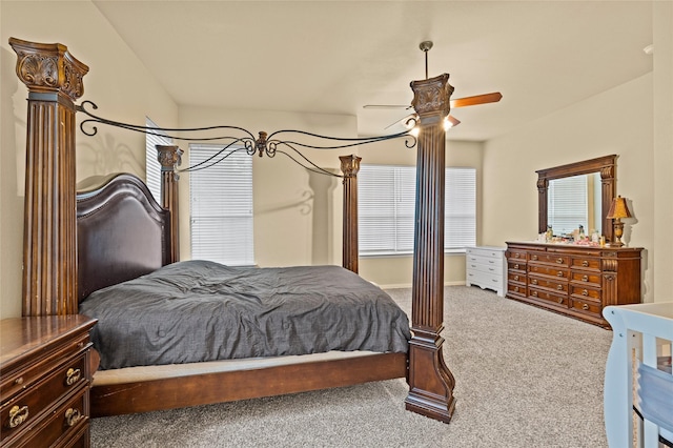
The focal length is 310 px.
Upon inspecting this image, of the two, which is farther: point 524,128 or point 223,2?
point 524,128

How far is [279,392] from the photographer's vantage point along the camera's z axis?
187cm

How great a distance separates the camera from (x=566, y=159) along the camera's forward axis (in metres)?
4.51

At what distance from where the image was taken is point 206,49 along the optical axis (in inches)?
115

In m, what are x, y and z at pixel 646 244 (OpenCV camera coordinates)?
(3.48, 0.23, 3.49)

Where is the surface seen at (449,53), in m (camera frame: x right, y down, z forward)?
(1.06, -1.61, 2.93)

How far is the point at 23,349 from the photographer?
3.41 feet

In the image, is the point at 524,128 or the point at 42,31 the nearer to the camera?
the point at 42,31

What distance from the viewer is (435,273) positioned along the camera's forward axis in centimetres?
195

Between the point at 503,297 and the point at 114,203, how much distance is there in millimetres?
5327

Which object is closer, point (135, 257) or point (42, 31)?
point (42, 31)

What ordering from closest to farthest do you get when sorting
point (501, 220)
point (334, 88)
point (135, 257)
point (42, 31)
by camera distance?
point (42, 31)
point (135, 257)
point (334, 88)
point (501, 220)

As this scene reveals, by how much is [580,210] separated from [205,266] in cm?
490

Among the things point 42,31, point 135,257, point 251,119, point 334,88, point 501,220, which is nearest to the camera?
point 42,31

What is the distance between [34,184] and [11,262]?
16.3 inches

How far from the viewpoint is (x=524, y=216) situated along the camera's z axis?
17.2 ft

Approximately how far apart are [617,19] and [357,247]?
3022 mm

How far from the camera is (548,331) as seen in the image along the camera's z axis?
346 centimetres

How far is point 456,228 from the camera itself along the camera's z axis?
6.13 meters

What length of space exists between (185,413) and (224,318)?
2.45ft

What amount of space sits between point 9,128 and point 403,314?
2373mm

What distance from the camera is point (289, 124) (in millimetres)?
4590

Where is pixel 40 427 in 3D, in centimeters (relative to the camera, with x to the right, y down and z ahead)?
(-103, 71, 108)
